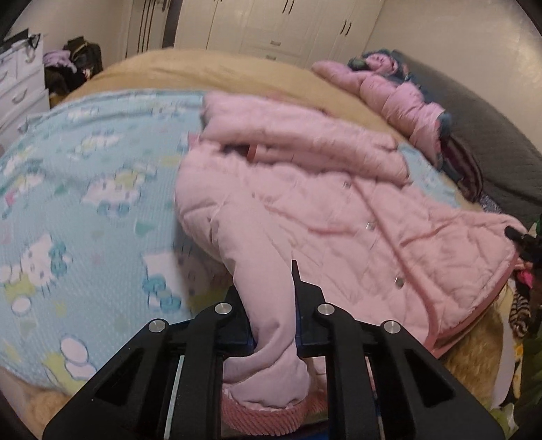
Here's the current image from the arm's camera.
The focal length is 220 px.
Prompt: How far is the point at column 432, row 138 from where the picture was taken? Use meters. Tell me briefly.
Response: Approximately 0.70 m.

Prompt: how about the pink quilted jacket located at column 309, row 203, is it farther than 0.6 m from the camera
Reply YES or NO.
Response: NO

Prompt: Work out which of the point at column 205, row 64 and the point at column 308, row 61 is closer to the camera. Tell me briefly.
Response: It looks like the point at column 205, row 64 is nearer.

